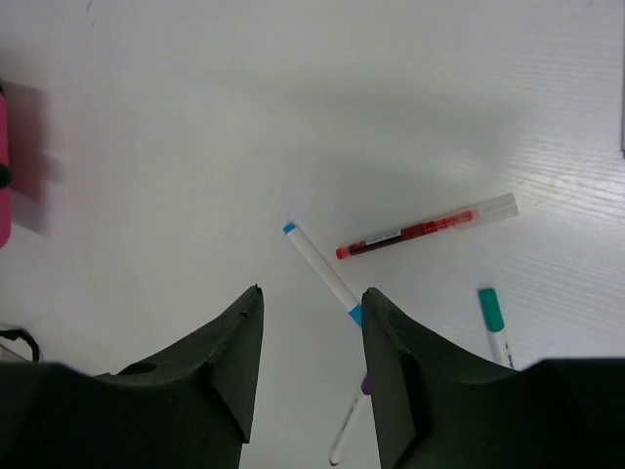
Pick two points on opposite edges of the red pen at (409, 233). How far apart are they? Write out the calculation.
True size ≈ 14.2 cm
Edges: (336, 254), (516, 203)
Size in the image = √((516 - 336)² + (254 - 203)²) = 187 px
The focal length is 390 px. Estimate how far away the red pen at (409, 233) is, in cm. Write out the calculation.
Distance = focal length × true size / size in the image = 390 × 14.2 / 187 = 29.6 cm
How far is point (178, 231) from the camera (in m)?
0.397
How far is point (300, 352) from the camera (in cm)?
36.6
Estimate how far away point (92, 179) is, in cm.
43.4
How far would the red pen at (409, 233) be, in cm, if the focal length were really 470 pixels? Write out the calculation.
Distance = focal length × true size / size in the image = 470 × 14.2 / 187 = 35.7 cm
